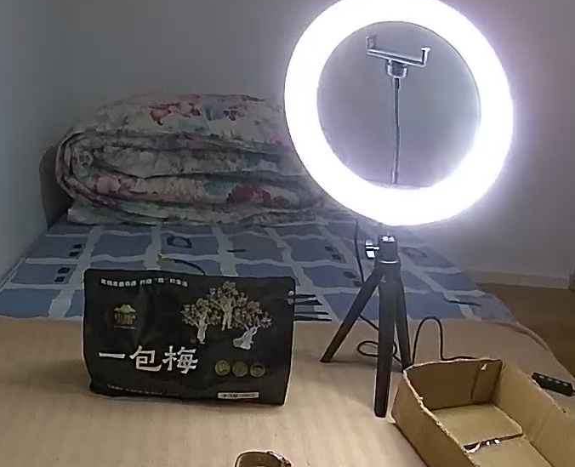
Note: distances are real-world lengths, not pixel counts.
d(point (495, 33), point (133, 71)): 54.3 in.
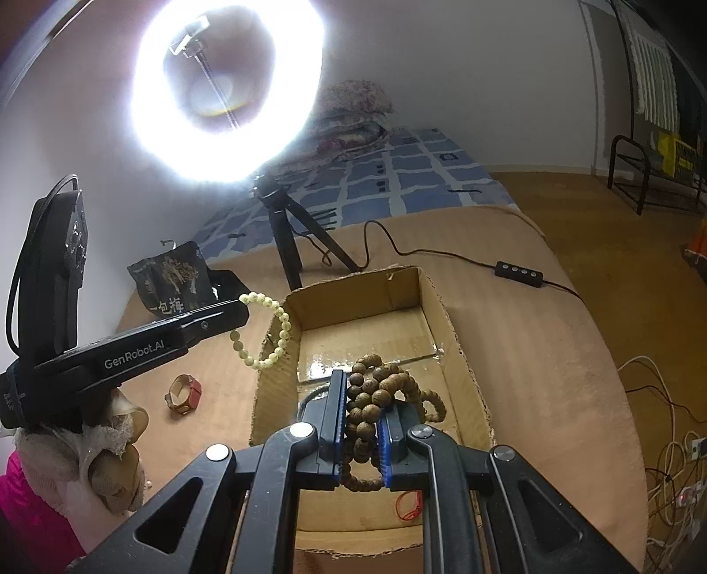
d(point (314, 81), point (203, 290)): 12.6 in.
